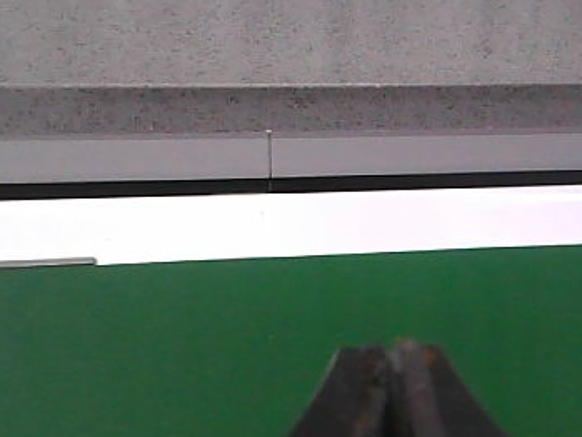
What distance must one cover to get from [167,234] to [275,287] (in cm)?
17.7

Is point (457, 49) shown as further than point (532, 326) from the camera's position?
Yes

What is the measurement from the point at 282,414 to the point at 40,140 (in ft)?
1.106

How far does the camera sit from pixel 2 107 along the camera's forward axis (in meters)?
0.604

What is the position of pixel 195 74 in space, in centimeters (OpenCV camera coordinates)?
(-6.9, -10.5, 60.9)

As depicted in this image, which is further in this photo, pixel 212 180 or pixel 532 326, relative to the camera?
pixel 212 180

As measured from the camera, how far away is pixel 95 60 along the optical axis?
24.71 inches

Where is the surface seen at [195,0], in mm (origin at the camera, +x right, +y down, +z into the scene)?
(-81, -188, 722)

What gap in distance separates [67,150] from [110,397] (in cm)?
28.5

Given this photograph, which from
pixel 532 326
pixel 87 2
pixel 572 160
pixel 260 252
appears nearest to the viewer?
pixel 532 326

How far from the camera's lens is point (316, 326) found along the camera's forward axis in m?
0.429

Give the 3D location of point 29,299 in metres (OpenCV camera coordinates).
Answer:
(-0.137, 0.043, 0.453)

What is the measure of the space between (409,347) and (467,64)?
1.748 feet

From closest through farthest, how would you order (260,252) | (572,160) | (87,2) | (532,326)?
(532,326) < (260,252) < (572,160) < (87,2)

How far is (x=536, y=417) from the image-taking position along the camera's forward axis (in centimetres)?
37.2

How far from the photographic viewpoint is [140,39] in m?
0.658

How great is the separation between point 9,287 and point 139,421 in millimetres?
125

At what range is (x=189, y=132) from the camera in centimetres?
61.8

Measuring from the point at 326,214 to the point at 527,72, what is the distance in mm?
188

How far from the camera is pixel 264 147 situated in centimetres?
63.1

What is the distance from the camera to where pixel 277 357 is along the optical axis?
1.349 feet

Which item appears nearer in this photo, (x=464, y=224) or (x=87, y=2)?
(x=464, y=224)

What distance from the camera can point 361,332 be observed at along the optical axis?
423 mm
